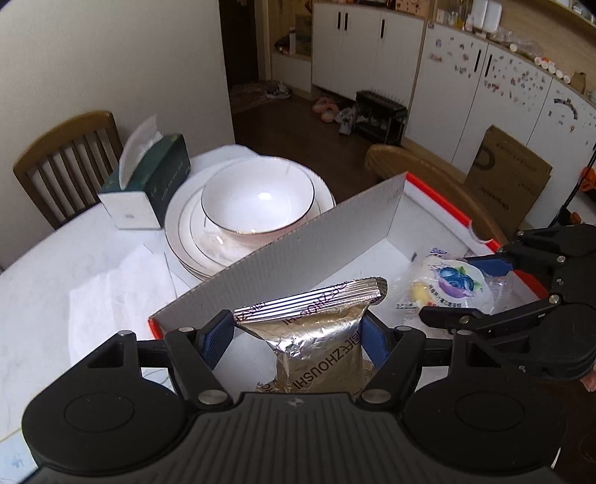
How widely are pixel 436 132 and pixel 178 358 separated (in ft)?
6.296

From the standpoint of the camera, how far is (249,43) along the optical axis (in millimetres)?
2247

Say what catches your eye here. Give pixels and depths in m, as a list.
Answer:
- silver foil snack bag (320, 335): 0.132 m
- red-and-white cardboard box (335, 235): 0.260 m
- green tissue box (149, 182): 0.315 m
- white paper sheet (119, 283): 0.300 m
- packet (451, 287): 0.178 m

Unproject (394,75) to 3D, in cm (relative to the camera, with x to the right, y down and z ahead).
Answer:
(66.3, -116.4, 152.4)

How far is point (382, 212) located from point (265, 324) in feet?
0.673

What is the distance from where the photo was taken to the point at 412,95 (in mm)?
1519

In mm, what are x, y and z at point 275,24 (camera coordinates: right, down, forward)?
(-195, -2208, 2082)

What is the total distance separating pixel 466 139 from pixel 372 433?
183.6cm

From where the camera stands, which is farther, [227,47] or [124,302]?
[227,47]

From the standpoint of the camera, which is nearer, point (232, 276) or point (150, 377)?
point (232, 276)

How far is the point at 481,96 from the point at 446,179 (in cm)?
134.8

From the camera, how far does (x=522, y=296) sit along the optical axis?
7.80 inches

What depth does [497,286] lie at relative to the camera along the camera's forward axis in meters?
0.182

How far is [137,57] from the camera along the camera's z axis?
27.08 inches

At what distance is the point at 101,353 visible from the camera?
72 millimetres

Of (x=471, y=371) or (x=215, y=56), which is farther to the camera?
(x=215, y=56)

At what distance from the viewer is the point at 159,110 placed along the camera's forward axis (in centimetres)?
89.3

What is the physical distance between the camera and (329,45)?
1765mm
